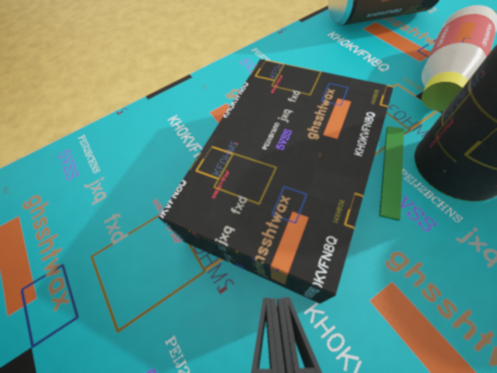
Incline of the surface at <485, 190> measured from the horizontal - 90°
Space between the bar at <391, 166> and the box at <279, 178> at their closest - 12 millimeters
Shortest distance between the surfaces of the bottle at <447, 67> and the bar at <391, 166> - 29 millimeters
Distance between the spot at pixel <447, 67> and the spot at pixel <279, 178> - 183 millimeters
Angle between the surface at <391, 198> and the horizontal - 0°
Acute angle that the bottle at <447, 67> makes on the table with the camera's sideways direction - 59°
